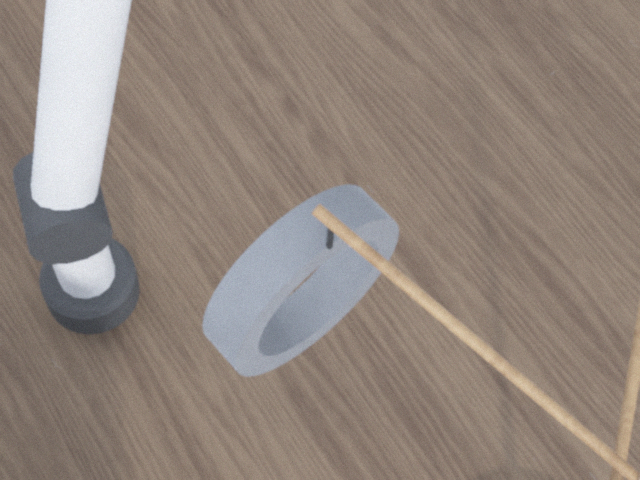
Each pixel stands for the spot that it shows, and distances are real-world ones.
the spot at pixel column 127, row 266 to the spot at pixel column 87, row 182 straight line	147 mm
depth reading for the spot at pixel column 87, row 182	629 mm
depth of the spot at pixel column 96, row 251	683 mm
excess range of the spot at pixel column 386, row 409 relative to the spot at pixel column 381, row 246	242 mm
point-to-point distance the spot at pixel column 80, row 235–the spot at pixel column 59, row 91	128 mm
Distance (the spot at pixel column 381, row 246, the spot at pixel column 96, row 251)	240 mm
